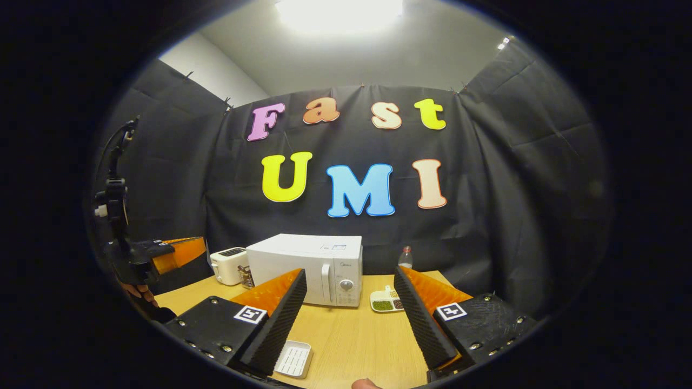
| distance from camera to pixel (392,230) | 836 mm |
| distance from camera to pixel (365,134) | 904 mm |
| distance from camera to pixel (340,315) | 448 mm |
| distance from camera to pixel (363,93) | 946 mm |
| distance from camera to pixel (443,238) | 791 mm |
